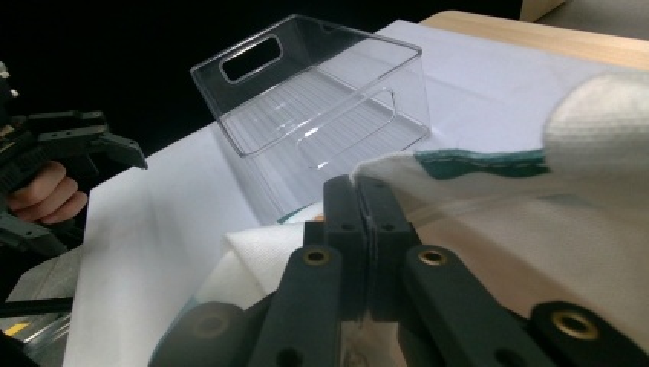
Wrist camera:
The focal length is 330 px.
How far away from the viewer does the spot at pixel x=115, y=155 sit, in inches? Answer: about 10.6 inches
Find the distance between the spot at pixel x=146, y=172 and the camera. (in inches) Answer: about 16.5 inches
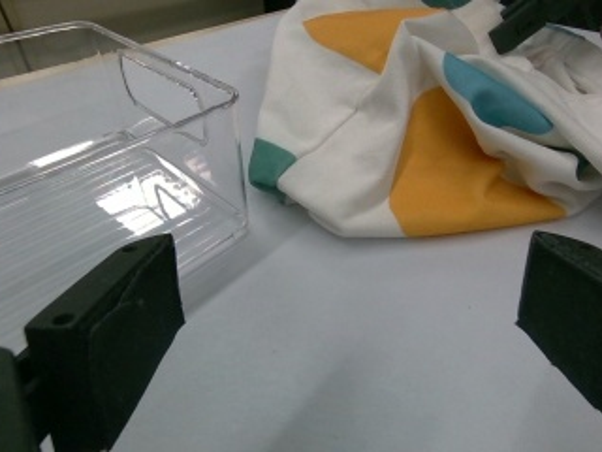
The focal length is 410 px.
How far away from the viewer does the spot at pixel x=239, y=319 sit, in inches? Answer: about 7.3 inches
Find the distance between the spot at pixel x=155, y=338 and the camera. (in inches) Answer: about 3.2 inches
